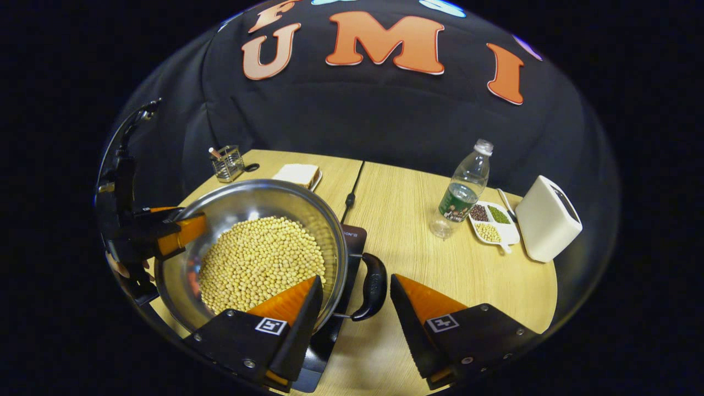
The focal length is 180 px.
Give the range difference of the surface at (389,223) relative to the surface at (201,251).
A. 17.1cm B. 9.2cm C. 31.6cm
A
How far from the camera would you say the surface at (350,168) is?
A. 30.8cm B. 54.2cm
B
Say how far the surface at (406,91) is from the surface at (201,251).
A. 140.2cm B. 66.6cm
B
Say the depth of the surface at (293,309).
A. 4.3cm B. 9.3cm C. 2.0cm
B
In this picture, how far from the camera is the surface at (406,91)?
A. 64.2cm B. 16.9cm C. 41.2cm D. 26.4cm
C
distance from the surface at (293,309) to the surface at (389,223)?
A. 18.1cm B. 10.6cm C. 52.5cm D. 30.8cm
D
